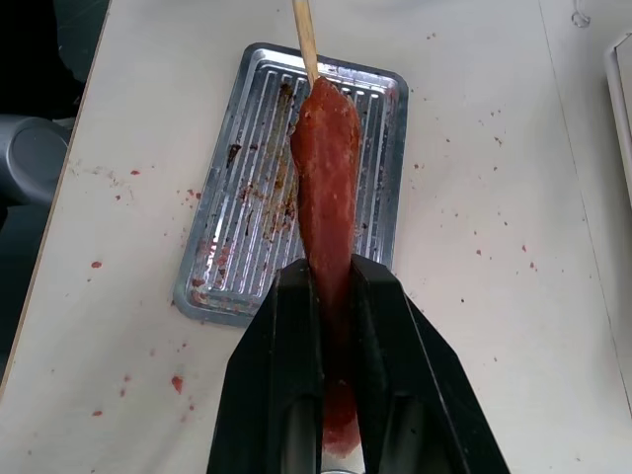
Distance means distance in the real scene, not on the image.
Q: distance between the spot at (25, 453) and the spot at (264, 330)? Round it.
23 cm
Depth estimate for the spot at (113, 430), please. Round it.
22 cm
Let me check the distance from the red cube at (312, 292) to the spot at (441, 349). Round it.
This image doesn't seem to have a red cube in it.
Find a sausage. Give the pixel, then the depth in cm.
(328, 197), 9 cm
